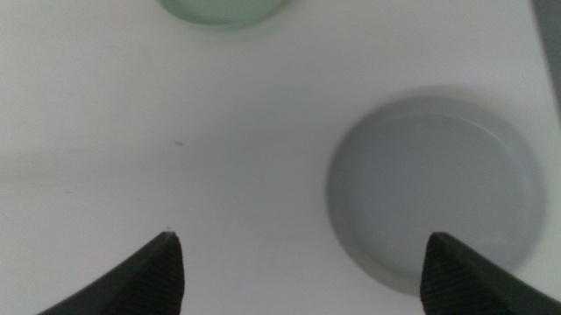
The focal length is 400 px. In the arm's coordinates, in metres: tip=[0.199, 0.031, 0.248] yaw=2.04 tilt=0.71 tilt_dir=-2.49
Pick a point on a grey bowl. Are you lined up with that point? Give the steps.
Grey bowl: pixel (438, 192)
Going straight down, the gripper lands at: (331, 288)
Gap right in the image ≈ 0.099 m
Gap up in the image ≈ 0.083 m
Image right, in the arm's axes = (cos(yaw), sin(yaw)) = (cos(2.04), sin(2.04)) = (-0.452, 0.892)
Image up, in the arm's axes = (-sin(yaw), cos(yaw)) = (-0.892, -0.452)
Move = gap right · image right + gap up · image up = 0.099 · (-0.452, 0.892) + 0.083 · (-0.892, -0.452) = (-0.119, 0.051) m
Target = tip + move = (0.199, 0.031) + (-0.119, 0.051) = (0.080, 0.082) m
Length of the move = √((-0.119)² + 0.051²) = 0.129 m
Lined up (within 0.02 m)? 0.129 ≥ 0.02, so no
